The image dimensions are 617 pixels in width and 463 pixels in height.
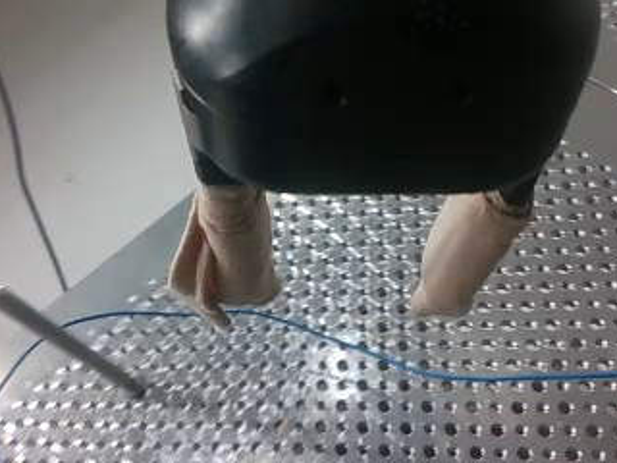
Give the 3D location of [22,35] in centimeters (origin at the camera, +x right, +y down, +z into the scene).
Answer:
(-93.2, -63.7, 195.0)

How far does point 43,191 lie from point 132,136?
0.889 ft

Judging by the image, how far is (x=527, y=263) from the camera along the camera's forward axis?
426 mm

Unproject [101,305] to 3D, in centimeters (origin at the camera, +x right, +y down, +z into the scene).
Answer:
(-16.8, 6.0, 47.8)

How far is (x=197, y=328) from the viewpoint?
0.450m

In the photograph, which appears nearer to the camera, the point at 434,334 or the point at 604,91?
the point at 434,334

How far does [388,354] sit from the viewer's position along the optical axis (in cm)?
41.0

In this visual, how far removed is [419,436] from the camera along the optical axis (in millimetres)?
375

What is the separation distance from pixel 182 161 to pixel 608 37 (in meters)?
1.161

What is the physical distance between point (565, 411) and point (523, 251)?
11.9cm

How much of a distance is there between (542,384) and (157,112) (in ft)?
4.729

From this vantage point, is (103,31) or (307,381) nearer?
(307,381)

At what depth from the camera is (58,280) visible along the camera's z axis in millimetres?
1388

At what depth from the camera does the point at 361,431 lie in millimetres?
387

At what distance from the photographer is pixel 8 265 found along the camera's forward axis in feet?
4.750

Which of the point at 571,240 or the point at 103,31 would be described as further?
the point at 103,31

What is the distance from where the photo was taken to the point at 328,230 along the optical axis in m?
0.474

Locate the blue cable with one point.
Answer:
(444, 377)
